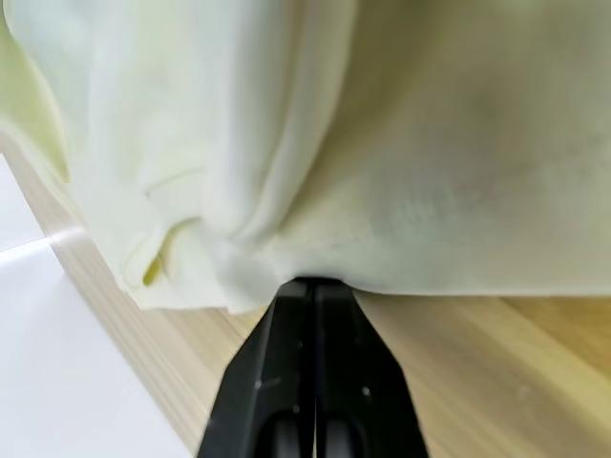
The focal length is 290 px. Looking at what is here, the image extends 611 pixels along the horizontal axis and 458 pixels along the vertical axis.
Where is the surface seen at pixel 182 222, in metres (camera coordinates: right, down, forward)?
(-0.054, -0.011, 0.123)

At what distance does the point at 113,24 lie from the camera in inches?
3.99

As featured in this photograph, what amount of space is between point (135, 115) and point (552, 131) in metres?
0.133

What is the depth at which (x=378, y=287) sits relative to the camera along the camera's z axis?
0.258ft

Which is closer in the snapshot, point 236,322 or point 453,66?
point 453,66

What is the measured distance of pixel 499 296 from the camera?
7.0 cm

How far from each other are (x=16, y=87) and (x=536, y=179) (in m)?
0.232

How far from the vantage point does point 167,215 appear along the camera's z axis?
128 millimetres

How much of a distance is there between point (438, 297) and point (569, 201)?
36mm

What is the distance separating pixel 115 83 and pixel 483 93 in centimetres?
12.6

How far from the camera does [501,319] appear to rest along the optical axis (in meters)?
0.073

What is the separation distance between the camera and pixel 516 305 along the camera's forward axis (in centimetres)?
7.0

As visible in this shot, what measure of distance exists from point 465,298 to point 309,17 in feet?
0.248

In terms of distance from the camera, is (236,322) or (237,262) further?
(236,322)

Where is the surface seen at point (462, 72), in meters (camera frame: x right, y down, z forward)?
(0.034, -0.039, 0.064)

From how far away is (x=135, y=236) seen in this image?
0.152 metres

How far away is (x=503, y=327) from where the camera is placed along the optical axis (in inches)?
2.91

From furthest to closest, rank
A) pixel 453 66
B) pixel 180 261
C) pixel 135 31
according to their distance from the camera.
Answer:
pixel 180 261 → pixel 135 31 → pixel 453 66

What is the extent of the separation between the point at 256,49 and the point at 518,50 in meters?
0.057

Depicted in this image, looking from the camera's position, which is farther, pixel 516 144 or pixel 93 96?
pixel 93 96

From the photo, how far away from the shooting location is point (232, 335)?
16.4 centimetres

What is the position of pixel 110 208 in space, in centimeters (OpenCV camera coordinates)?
(-10.8, -2.2, 15.7)

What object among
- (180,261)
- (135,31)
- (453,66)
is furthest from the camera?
(180,261)
